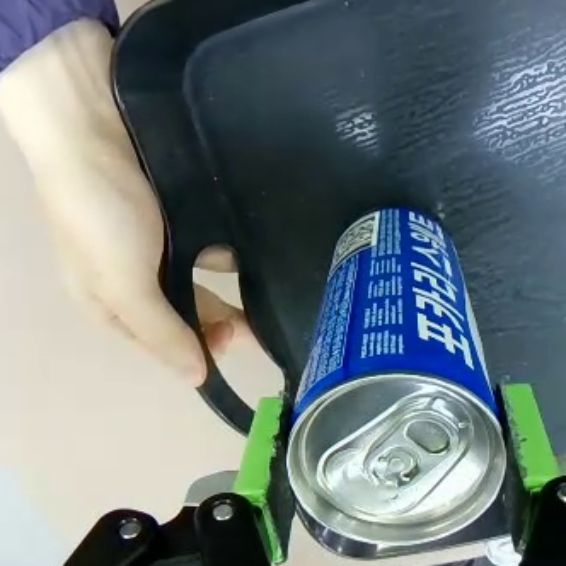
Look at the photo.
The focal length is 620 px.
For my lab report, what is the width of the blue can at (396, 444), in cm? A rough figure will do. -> Somewhere near 4 centimeters.
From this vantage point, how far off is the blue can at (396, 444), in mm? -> The camera is 130 millimeters from the blue can at (396, 444).
